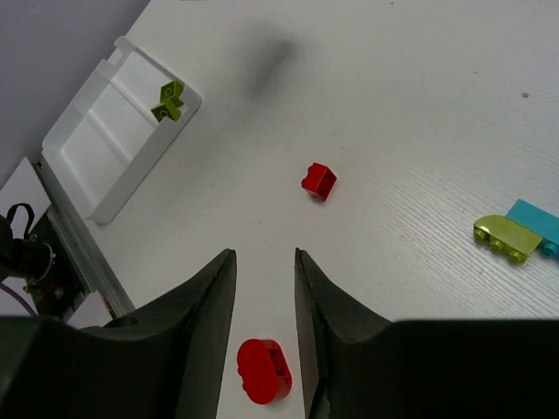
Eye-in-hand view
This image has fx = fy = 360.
Input: From the camera, how far is the cyan lego near 545,233?
(A) 16 cm (B) 10 cm (C) 6 cm (D) 28 cm
Output: D
Input: What distance separates the yellow-green lego near 506,239 from the camera?
(A) 16 cm (B) 8 cm (C) 29 cm
Output: C
Input: Give me the range from the camera to the small red lego near 319,180.
(A) 39 cm (B) 27 cm (C) 57 cm
Output: A
Input: Would you say the rounded red lego near 264,370 or pixel 45,122 is farther from the camera?
(A) the rounded red lego near 264,370 (B) pixel 45,122
Output: B
Input: What's the camera depth reading for the white compartment tray near 106,131?
(A) 66 cm (B) 124 cm
Output: A
